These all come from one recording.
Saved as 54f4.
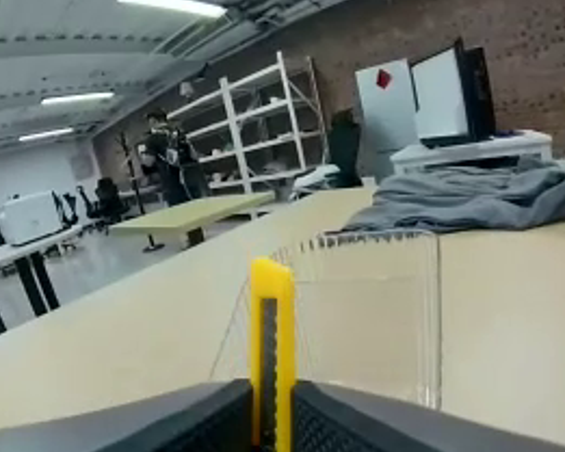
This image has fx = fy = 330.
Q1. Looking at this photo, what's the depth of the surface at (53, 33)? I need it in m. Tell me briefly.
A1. 3.13 m from the camera.

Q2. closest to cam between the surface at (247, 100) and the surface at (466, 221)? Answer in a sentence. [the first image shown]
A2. The closer one is the surface at (466, 221).

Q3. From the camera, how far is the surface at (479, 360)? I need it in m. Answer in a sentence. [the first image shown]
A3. The camera is 0.21 m from the surface at (479, 360).

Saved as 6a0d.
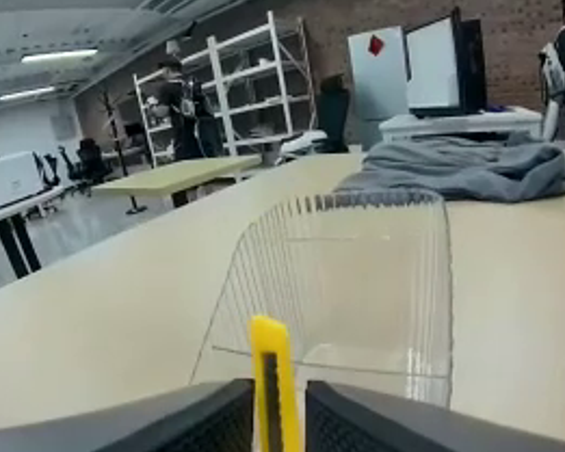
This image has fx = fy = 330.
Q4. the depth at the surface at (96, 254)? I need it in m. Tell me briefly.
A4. Looks like 0.51 m.

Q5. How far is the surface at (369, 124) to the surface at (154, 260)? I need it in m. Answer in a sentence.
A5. I'd say 3.12 m.

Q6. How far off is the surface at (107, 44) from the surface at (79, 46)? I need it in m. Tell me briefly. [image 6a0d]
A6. Estimated: 0.49 m.

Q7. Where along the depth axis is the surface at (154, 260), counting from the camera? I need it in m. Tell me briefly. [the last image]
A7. Somewhere near 0.45 m.

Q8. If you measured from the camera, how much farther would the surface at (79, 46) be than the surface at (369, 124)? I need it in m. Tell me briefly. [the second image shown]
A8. About 1.52 m.

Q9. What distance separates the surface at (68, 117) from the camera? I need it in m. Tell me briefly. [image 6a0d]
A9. Somewhere near 5.39 m.

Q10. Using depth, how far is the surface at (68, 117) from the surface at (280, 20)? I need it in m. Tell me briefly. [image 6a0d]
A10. 4.34 m

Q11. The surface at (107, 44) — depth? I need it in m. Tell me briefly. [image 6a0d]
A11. Somewhere near 4.92 m.

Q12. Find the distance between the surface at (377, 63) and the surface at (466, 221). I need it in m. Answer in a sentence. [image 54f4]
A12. I'd say 3.79 m.

